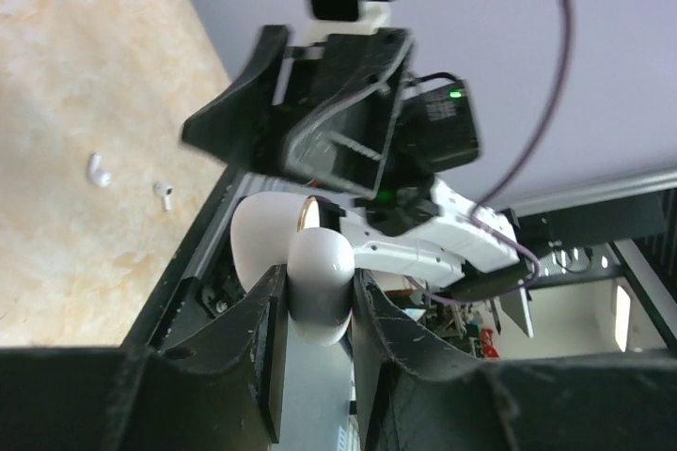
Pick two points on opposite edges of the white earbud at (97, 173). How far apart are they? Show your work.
True span ≈ 2.7 cm
Endpoints: (90, 159), (105, 186)
Span in pixels = √((105 − 90)² + (186 − 159)²) = 31 px
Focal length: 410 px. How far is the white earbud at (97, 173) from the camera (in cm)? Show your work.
Distance from the camera = focal length × true span ÷ span in pixels = 410 × 2.7 ÷ 31 = 35.7 cm
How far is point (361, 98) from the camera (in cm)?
21.9
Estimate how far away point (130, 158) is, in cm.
40.9
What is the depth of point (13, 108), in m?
0.304
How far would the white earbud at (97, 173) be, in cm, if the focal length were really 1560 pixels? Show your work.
Distance from the camera = focal length × true span ÷ span in pixels = 1560 × 2.7 ÷ 31 = 135.9 cm
